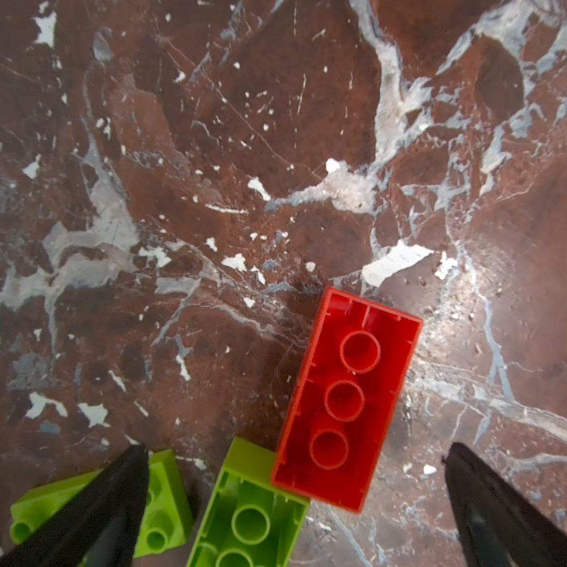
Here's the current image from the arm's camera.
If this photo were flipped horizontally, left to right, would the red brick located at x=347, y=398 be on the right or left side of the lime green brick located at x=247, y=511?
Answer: left
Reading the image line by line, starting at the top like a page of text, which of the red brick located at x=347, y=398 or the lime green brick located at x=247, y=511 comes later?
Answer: the lime green brick
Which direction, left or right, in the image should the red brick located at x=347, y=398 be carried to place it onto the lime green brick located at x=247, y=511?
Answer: left
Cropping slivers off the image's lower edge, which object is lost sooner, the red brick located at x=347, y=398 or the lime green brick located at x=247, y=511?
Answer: the lime green brick
